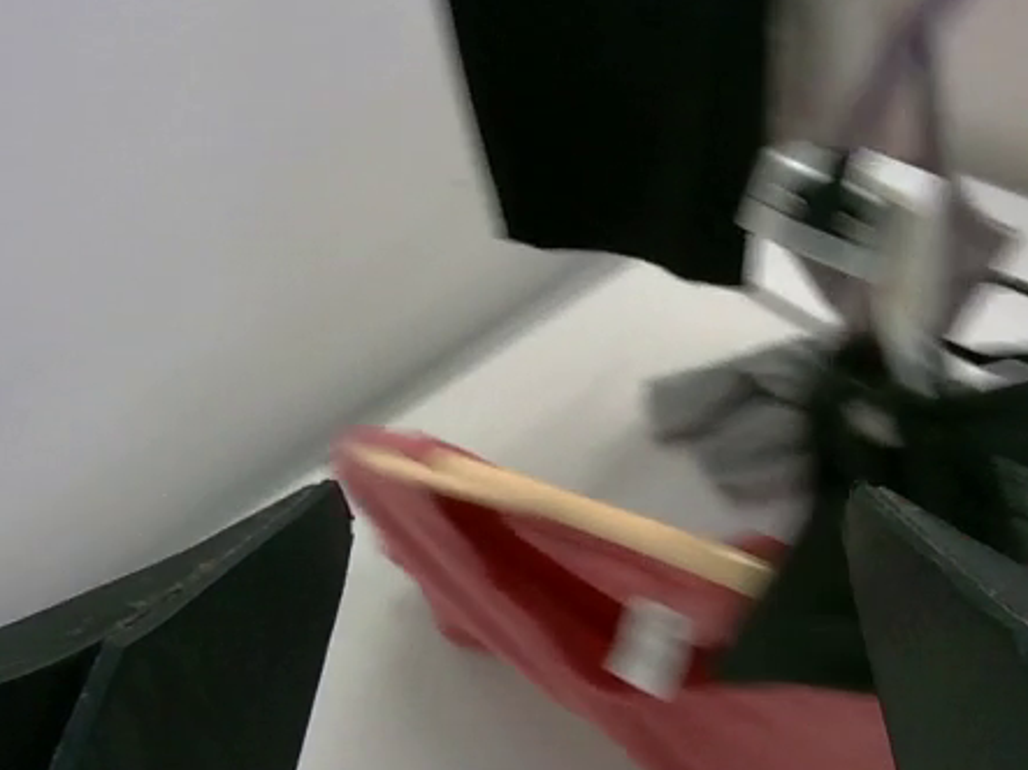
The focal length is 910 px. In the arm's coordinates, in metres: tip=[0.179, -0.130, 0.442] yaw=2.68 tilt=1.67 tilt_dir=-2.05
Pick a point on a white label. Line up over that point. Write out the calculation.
White label: pixel (655, 659)
Where the gripper would land: below the picture
Gap right in the picture ≈ -0.014 m
Gap up in the picture ≈ 0.072 m
Picture right, in the arm's axes = (cos(yaw), sin(yaw)) = (cos(2.68), sin(2.68)) = (-0.895, 0.445)
Picture up, in the arm's axes = (-sin(yaw), cos(yaw)) = (-0.445, -0.895)
Move = gap right × picture right + gap up × picture up = -0.014 × (-0.895, 0.445) + 0.072 × (-0.445, -0.895) = (-0.020, -0.071) m
Goal = tip + move = (0.179, -0.130) + (-0.020, -0.071) = (0.159, -0.201) m
Length of the move = √((-0.020)² + (-0.071)²) = 0.074 m
Lined up before the move (within 0.02 m)? 0.074 ≥ 0.02, so no
